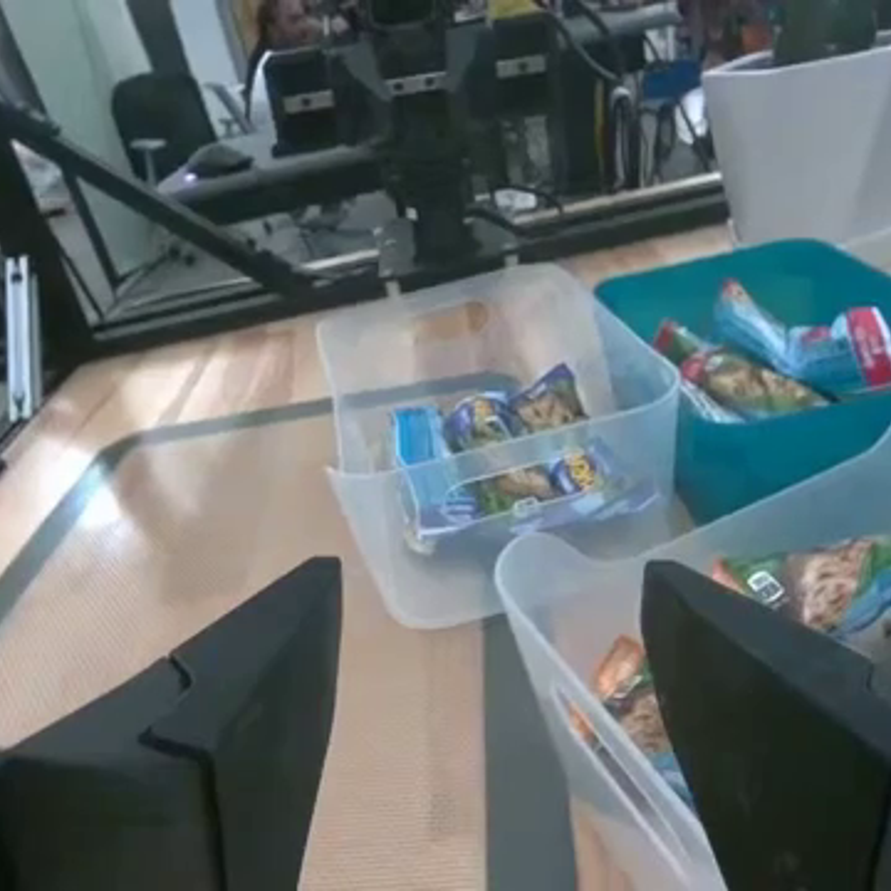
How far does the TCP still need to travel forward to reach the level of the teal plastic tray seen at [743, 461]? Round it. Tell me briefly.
Around 0.18 m forward.
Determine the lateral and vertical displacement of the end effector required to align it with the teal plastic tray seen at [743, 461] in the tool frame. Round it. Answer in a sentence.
It's 0.11 m to the right and 0.05 m down.
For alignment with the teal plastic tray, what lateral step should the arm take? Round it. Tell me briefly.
About 0.11 m to the right, I think.
